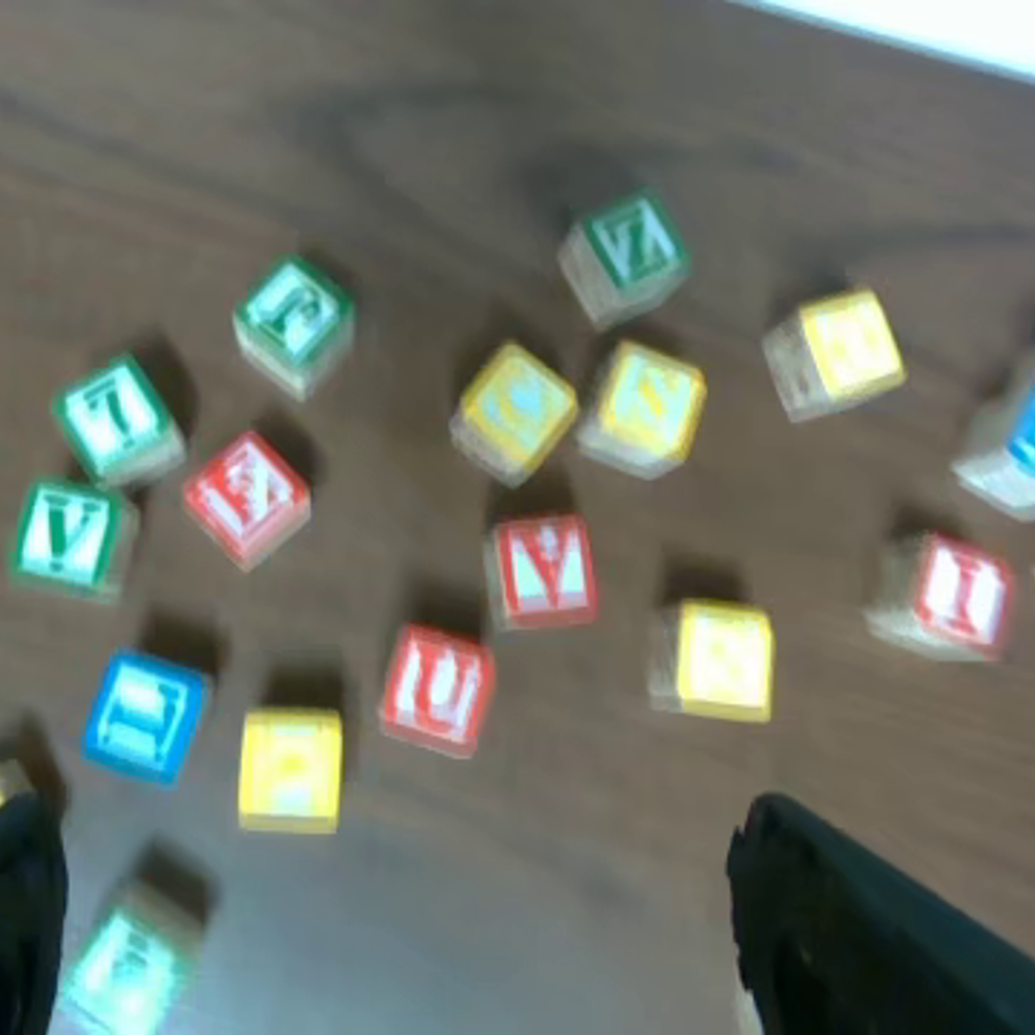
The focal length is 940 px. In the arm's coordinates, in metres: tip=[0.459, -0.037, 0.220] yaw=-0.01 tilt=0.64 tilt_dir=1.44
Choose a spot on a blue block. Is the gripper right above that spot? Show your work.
Blue block: pixel (150, 694)
Going straight down, the gripper lands at: (329, 743)
Gap right in the image ≈ -0.055 m
Gap up in the image ≈ 0.014 m
Image right, in the arm's axes = (cos(yaw), sin(yaw)) = (cos(-0.01), sin(-0.01)) = (1.000, -0.010)
Image up, in the arm's axes = (-sin(yaw), cos(yaw)) = (0.010, 1.000)
Move = gap right × image right + gap up × image up = -0.055 × (1.000, -0.010) + 0.014 × (0.010, 1.000) = (-0.055, 0.015) m
New position = tip + move = (0.459, -0.037) + (-0.055, 0.015) = (0.404, -0.022) m
Length of the move = √((-0.055)² + 0.015²) = 0.057 m
Lined up (within 0.02 m)? 0.057 ≥ 0.02, so no
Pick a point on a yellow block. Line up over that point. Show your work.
Yellow block: pixel (291, 737)
Going straight down, the gripper lands at: (329, 743)
Gap right in the image ≈ -0.011 m
Gap up in the image ≈ 0.002 m
Image right, in the arm's axes = (cos(yaw), sin(yaw)) = (cos(-0.01), sin(-0.01)) = (1.000, -0.010)
Image up, in the arm's axes = (-sin(yaw), cos(yaw)) = (0.010, 1.000)
Move = gap right × image right + gap up × image up = -0.011 × (1.000, -0.010) + 0.002 × (0.010, 1.000) = (-0.011, 0.002) m
New position = tip + move = (0.459, -0.037) + (-0.011, 0.002) = (0.448, -0.035) m
Length of the move = √((-0.011)² + 0.002²) = 0.011 m
Already lined up (within 0.02 m)? 0.011 < 0.02, so yes
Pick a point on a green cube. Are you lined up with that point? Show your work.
Green cube: pixel (291, 320)
Going straight down, the gripper lands at: (329, 743)
Gap right in the image ≈ -0.015 m
Gap up in the image ≈ 0.136 m
Image right, in the arm's axes = (cos(yaw), sin(yaw)) = (cos(-0.01), sin(-0.01)) = (1.000, -0.010)
Image up, in the arm's axes = (-sin(yaw), cos(yaw)) = (0.010, 1.000)
Move = gap right × image right + gap up × image up = -0.015 × (1.000, -0.010) + 0.136 × (0.010, 1.000) = (-0.014, 0.136) m
New position = tip + move = (0.459, -0.037) + (-0.014, 0.136) = (0.445, 0.099) m
Length of the move = √((-0.014)² + 0.136²) = 0.137 m
Lined up (within 0.02 m)? 0.137 ≥ 0.02, so no
